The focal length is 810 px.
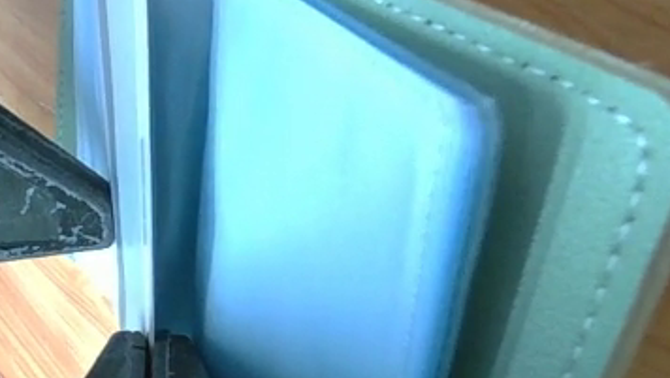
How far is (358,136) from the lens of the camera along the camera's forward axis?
4.08 inches

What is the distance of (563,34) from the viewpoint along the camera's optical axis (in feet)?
0.368

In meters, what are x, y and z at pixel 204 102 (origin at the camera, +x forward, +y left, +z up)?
(0.133, 0.022, 0.014)

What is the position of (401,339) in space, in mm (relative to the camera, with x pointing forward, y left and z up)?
(101, -8, -18)

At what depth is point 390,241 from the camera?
101mm

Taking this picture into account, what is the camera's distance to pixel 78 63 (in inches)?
6.98

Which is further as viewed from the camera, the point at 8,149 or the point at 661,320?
the point at 8,149

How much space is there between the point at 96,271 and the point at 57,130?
39 millimetres

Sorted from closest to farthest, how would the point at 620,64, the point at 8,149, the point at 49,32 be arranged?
the point at 620,64 < the point at 8,149 < the point at 49,32

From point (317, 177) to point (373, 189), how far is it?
0.037 feet

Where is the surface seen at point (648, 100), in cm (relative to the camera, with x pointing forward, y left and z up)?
(9.0, -3.0, 0.8)

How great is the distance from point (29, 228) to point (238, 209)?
0.068m

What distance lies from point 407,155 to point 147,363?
52 mm

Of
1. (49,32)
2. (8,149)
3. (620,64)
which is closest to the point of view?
(620,64)

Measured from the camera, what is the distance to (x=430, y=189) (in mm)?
95

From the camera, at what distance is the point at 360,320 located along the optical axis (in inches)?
4.19

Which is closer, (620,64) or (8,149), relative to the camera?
(620,64)

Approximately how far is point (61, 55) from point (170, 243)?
83mm

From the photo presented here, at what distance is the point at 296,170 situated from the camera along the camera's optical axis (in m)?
0.115

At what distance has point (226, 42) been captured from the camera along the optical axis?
12.6 centimetres

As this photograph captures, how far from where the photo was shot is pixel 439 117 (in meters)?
0.093

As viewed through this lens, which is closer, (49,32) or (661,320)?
(661,320)

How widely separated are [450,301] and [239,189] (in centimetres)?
4.1
